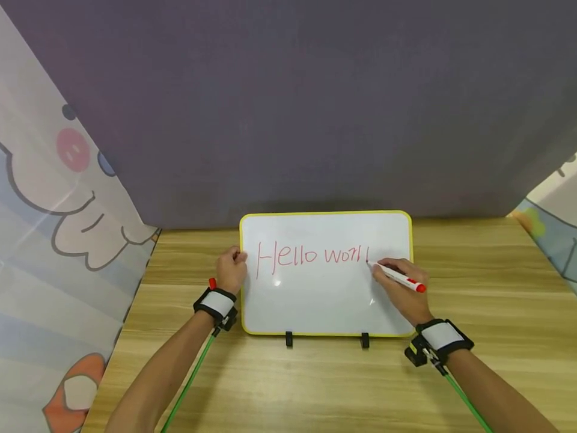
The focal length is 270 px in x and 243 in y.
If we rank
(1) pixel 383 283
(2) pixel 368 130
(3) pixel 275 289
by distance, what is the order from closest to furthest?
(1) pixel 383 283
(3) pixel 275 289
(2) pixel 368 130

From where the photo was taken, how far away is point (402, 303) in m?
0.482

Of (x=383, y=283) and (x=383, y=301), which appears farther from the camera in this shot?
(x=383, y=301)

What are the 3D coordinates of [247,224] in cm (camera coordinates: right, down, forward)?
(-8.9, 2.0, 57.3)

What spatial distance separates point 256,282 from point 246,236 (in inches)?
4.32

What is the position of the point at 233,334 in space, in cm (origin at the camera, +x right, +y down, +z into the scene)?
(-11.9, 28.1, 57.5)

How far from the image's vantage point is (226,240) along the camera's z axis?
0.772 meters

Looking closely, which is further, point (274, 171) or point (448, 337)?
point (274, 171)

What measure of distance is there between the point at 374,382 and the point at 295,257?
299mm

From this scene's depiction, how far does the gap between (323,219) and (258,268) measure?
0.581ft

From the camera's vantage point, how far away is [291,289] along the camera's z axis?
56.9 cm

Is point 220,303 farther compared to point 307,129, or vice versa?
point 307,129

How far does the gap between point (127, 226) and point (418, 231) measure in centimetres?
73.0

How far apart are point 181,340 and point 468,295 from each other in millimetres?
602

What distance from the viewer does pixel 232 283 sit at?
0.497 metres

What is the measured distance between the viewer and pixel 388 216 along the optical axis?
1.887ft

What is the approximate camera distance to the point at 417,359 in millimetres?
481

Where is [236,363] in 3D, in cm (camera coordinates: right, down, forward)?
(-10.6, 33.3, 54.5)

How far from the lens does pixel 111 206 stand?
21.81 inches

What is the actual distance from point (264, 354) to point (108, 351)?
13.13 inches

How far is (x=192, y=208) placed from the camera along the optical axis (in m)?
0.673

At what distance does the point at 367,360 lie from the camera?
1.840ft

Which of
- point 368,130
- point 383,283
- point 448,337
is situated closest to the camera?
point 448,337
